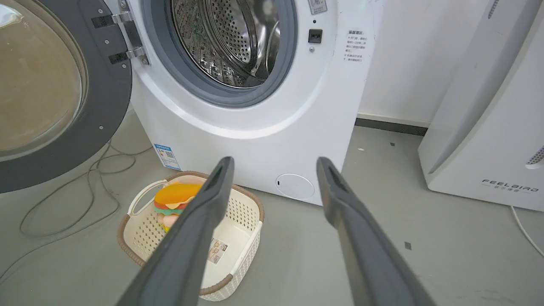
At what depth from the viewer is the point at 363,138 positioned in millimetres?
926

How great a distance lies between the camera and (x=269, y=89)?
0.454 meters

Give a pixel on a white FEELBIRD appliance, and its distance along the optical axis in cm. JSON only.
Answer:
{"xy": [488, 128], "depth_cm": 48.7}

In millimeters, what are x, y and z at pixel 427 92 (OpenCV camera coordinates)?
(609, -226, 798)

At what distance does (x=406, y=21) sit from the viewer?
2.260 feet

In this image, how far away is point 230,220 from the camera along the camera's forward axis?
62.1cm

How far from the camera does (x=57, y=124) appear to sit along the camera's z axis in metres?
0.413

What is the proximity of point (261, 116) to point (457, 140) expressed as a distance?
0.557 meters

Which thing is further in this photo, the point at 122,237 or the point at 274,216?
the point at 274,216

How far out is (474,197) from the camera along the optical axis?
0.641 m

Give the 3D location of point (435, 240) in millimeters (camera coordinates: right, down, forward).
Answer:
(460, 253, 566)

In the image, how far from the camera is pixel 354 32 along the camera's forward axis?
32.4 centimetres

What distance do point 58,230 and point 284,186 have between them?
733 millimetres

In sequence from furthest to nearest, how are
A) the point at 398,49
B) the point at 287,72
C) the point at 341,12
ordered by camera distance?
the point at 398,49
the point at 287,72
the point at 341,12

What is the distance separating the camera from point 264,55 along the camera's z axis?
78.4cm

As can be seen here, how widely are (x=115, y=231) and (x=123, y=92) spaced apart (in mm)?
425

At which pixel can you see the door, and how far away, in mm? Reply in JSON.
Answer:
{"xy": [115, 97], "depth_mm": 484}

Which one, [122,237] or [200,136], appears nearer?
[122,237]

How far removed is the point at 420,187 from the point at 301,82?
1.965 ft
